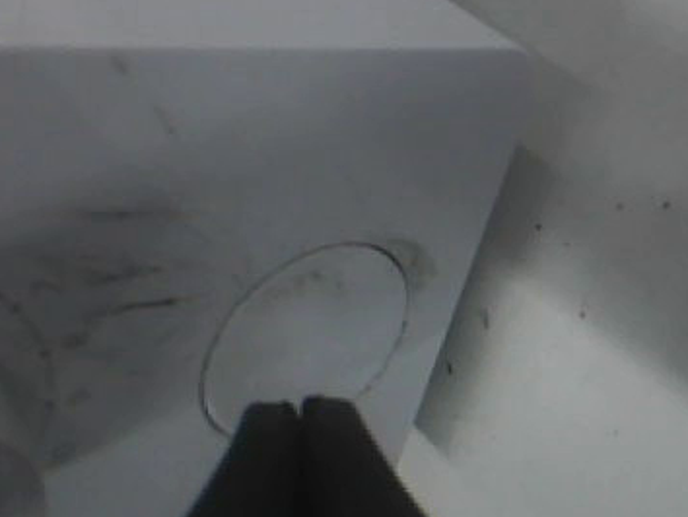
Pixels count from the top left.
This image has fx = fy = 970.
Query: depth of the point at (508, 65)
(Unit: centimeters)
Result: 13.4 cm
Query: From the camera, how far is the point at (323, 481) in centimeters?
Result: 9.6 cm
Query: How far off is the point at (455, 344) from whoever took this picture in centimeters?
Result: 18.6 cm
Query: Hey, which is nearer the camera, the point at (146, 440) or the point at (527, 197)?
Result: The point at (146, 440)
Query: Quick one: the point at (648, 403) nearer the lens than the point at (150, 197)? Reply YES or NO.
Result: NO
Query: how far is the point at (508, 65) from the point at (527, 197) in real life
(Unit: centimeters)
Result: 3.8 cm
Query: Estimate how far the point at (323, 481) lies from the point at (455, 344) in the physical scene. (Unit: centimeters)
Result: 9.3 cm
